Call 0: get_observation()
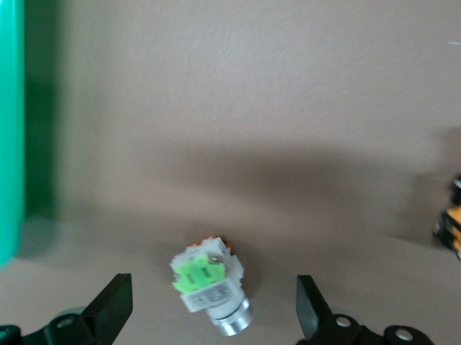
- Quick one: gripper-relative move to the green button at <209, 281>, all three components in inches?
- 0.2 inches to the left, 0.4 inches down, 0.8 inches forward
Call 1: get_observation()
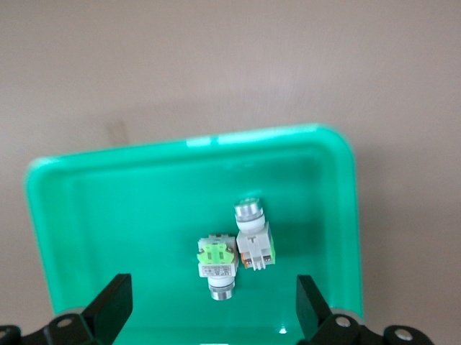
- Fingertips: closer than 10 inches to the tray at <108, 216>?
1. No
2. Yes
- 2
